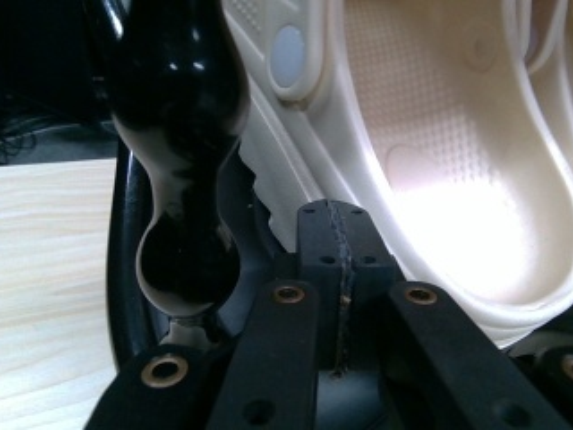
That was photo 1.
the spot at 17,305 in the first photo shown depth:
0.26 metres
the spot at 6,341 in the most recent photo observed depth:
0.24 metres
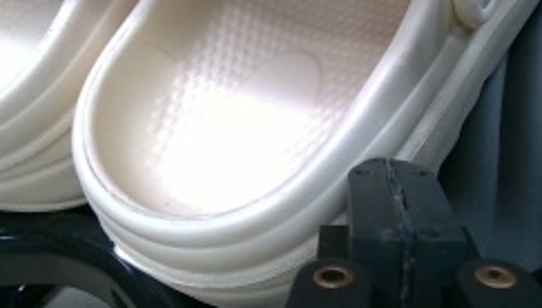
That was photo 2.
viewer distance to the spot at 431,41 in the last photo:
0.12 metres
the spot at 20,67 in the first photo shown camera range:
1.47 metres
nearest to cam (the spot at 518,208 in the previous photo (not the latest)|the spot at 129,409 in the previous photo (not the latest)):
The spot at 129,409 in the previous photo (not the latest)
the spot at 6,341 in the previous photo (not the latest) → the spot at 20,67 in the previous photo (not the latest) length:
1.61 metres
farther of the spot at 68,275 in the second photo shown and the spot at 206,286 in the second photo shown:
The spot at 68,275 in the second photo shown
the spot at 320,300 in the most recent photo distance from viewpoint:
0.07 metres
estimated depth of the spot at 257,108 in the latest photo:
0.17 metres
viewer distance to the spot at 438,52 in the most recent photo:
0.13 metres
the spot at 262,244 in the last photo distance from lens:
0.11 metres
